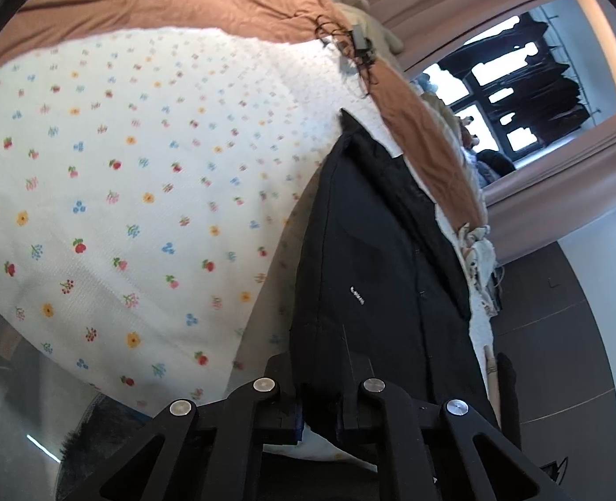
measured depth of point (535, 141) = 1919 mm
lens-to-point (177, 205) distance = 152 mm
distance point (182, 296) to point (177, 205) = 58 mm
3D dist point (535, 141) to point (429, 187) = 2342 mm
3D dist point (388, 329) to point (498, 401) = 657 mm
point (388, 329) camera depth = 249 mm
